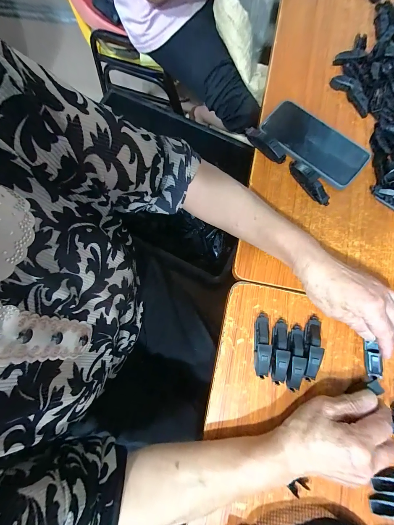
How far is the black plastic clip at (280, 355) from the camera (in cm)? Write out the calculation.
Endpoints: (281, 318), (279, 384)
Real size ≈ 8.6 cm
Size in the image = √((281 - 279)² + (384 - 318)²) = 66 px
Focal length ≈ 240 px
Depth = focal length · real size / size in the image = 240 · 8.6 / 66 = 31.3 cm
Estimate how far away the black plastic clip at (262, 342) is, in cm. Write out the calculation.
Endpoints: (263, 313), (262, 378)
Real size ≈ 8.7 cm
Size in the image = √((263 - 262)² + (378 - 313)²) = 65 px
Depth = focal length · real size / size in the image = 240 · 8.7 / 65 = 32.1 cm
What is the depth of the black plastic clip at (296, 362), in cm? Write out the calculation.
Endpoints: (298, 325), (293, 391)
Real size ≈ 8.6 cm
Size in the image = √((298 - 293)² + (391 - 325)²) = 66 px
Depth = focal length · real size / size in the image = 240 · 8.6 / 66 = 31.3 cm
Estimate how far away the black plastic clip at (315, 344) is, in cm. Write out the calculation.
Endpoints: (313, 315), (314, 380)
Real size ≈ 8.5 cm
Size in the image = √((314 - 313)² + (380 - 315)²) = 65 px
Depth = focal length · real size / size in the image = 240 · 8.5 / 65 = 31.4 cm
